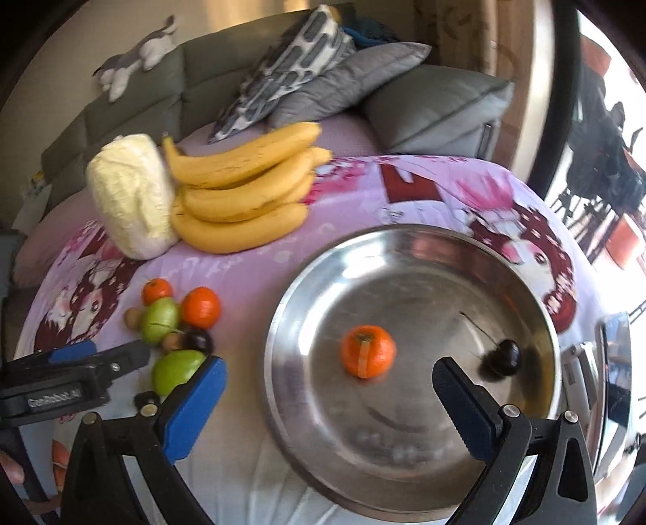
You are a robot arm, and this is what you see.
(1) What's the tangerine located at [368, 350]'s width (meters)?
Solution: roughly 0.038 m
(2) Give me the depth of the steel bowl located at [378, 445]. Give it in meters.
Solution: 0.145 m from the camera.
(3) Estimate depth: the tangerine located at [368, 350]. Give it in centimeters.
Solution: It's 15.7 cm away.
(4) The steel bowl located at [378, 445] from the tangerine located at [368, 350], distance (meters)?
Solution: That's roughly 0.071 m.
